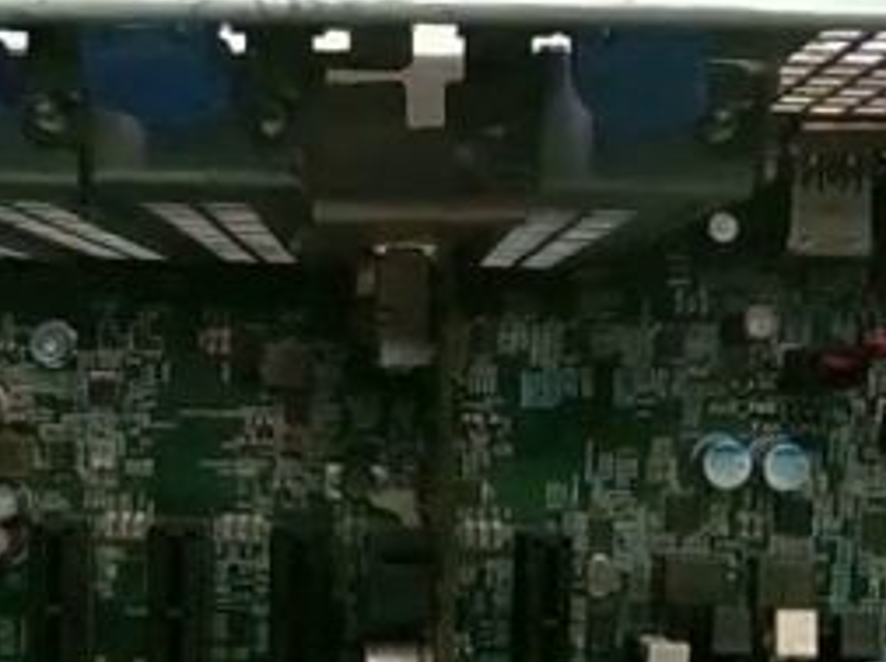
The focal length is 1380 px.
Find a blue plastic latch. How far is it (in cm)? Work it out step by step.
Pixel: (166, 78)
Edges: (85, 78), (229, 78)
Size in the image = 229 - 85 = 144 px
True size ~ 1.2 cm
Distance from the camera = focal length * true size / size in the image = 1380 * 1.2 / 144 = 11.5 cm
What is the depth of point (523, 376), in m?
0.23
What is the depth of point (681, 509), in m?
0.23
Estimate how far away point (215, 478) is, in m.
0.24
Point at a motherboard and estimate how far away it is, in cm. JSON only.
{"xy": [744, 576], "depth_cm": 23.4}
